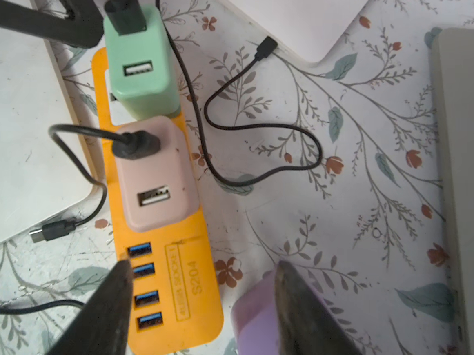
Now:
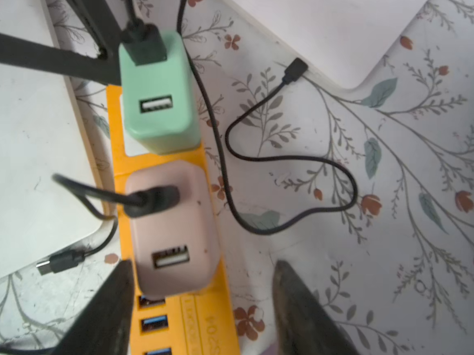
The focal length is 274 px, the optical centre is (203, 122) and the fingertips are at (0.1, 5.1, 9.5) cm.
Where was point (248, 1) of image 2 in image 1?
out of view
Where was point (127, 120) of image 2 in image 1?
[111, 84]
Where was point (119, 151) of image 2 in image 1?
[105, 120]
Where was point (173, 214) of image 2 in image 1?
[155, 160]
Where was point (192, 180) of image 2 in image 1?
[172, 132]
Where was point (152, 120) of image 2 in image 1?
[134, 82]
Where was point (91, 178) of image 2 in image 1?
[80, 149]
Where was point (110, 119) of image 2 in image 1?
[97, 93]
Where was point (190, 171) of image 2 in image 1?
[169, 124]
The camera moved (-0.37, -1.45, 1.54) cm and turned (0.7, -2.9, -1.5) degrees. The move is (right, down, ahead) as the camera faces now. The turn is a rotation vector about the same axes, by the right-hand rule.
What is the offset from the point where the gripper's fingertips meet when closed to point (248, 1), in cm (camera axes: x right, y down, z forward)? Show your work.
Match in image 1: out of view, so can't triangulate
Estimated depth: about 18.3 cm
Right of the camera: about 3.1 cm
Down from the camera: about -7.5 cm
Offset = (right, down, depth) - fingertips = (3.1, -7.5, 18.3) - (0.1, 5.1, 9.5) = (3.0, -12.6, 8.8) cm
Would the fingertips close on that exact spot? no
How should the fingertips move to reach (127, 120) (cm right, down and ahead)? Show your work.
Match in image 1: (111, 84)
Lens distortion: small
Corrected for the turn = (111, 84) rotated by (-0.7, 2.9, 1.5) degrees = (127, 86)
Parallax in y = 86 - 120 = -34 px
Pixels from centre = 86 - 122 = -36 px
Depth = (focal length * move down - pixels from centre * move ahead) / parallax = (274 * (-1.45) - (-36) * 1.54) / (-34) = (-397.3 - (-55.44)) / (-34) = -341.86 / (-34) = 10.1 cm
Right of the camera = (x - centre x) * depth / focal length = (127 - 203) * 10.1 / 274 = -2.8 cm
Down from the camera = (y - centre y) * depth / focal length = (120 - 122) * 10.1 / 274 = -0.1 cm
Offset = (right, down, depth) - fingertips = (-2.8, -0.1, 10.1) - (0.1, 5.1, 9.5) = (-2.9, -5.2, 0.6) cm
Would the fingertips close on that exact spot? no
